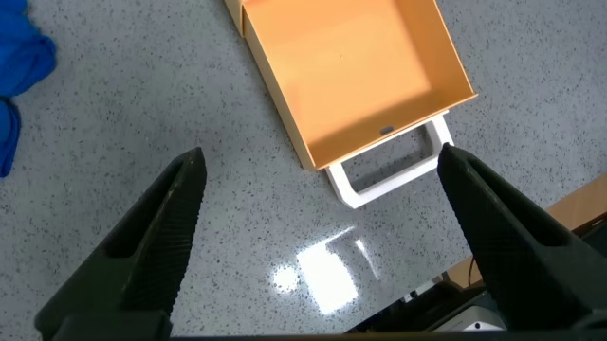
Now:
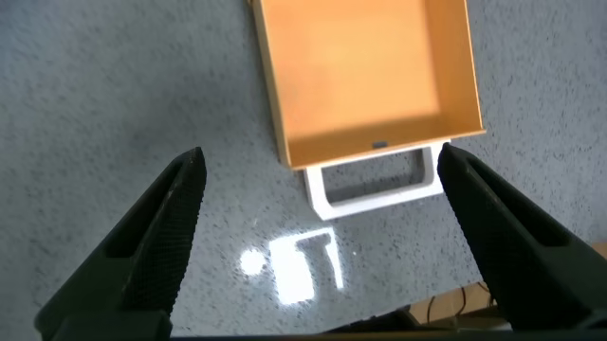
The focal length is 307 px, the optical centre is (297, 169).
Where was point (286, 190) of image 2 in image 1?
[314, 191]
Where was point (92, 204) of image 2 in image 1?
hidden
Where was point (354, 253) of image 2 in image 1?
[388, 233]
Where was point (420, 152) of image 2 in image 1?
[424, 127]
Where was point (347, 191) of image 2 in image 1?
[368, 179]
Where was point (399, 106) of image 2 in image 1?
[394, 92]
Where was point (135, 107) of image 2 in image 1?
[165, 150]
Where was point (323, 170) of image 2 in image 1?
[343, 164]
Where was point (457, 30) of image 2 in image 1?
[429, 13]
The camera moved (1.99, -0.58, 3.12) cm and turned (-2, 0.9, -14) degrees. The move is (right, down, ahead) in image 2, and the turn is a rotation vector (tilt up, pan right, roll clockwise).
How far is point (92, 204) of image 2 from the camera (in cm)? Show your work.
In image 1: hidden, so can't triangulate
Depth by eye ≈ 28.9 cm
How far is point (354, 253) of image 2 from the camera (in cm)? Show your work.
In image 1: (388, 233)
Lens distortion: small
Corrected for the turn = (388, 233) rotated by (2, -0.9, 14) degrees = (366, 241)
Disparity in x = 366 - 354 = 12 px
Pixels from centre = 366 - 297 = 69 px
Depth = (focal length · move right - pixels from centre · move ahead) / disparity = (307 · 1.99 - 69 · 3.12) / 12 = (610.93 - 215.28) / 12 = 395.65 / 12 = 33.0 cm
